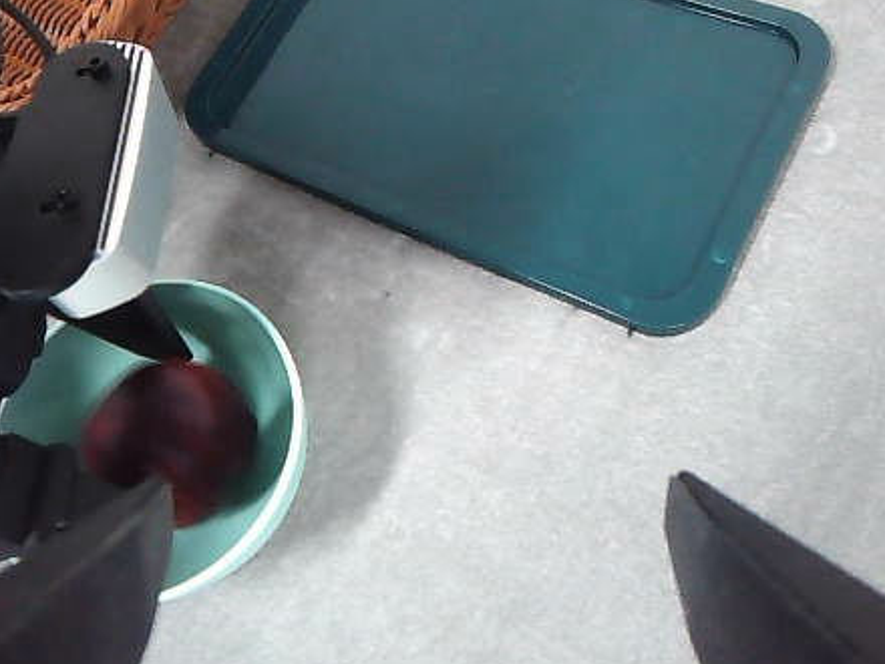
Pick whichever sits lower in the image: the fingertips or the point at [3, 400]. The fingertips.
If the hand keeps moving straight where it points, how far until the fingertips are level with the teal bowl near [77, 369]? 22.5 cm.
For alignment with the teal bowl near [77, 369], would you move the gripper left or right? Left.
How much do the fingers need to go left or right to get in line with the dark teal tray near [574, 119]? Right 6.9 cm.
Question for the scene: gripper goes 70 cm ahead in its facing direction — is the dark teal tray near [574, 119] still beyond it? No.
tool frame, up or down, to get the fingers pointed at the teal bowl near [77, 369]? Down.
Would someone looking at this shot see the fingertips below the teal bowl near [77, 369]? Yes.
